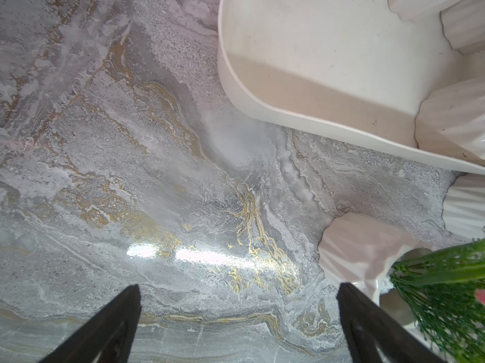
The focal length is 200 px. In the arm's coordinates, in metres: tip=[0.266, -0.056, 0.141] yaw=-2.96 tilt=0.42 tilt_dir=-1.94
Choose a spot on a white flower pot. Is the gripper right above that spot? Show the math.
White flower pot: at (465, 115)
Going straight down, the gripper lands at: (213, 213)
Error right in the picture ≈ 0.256 m
Error up in the picture ≈ 0.097 m
Picture right, in the arm's axes = (cos(yaw), sin(yaw)) = (cos(-2.96), sin(-2.96)) = (-0.984, -0.181)
Picture up, in the arm's axes = (-sin(yaw), cos(yaw)) = (0.181, -0.984)
Move = error right × picture right + error up × picture up = 0.256 × (-0.984, -0.181) + 0.097 × (0.181, -0.984) = (-0.234, -0.142) m
Goal = tip + move = (0.266, -0.056) + (-0.234, -0.142) = (0.032, -0.198) m
Length of the move = √((-0.234)² + (-0.142)²) = 0.274 m
Lined up (within 0.02 m)? 0.274 ≥ 0.02, so no
